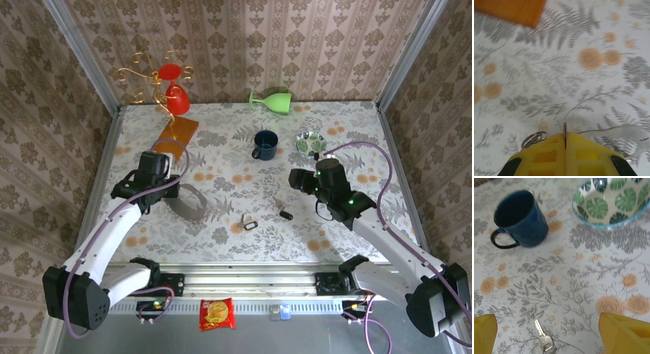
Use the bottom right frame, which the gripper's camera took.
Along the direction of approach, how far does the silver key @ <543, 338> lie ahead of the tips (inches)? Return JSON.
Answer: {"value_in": 3.8}
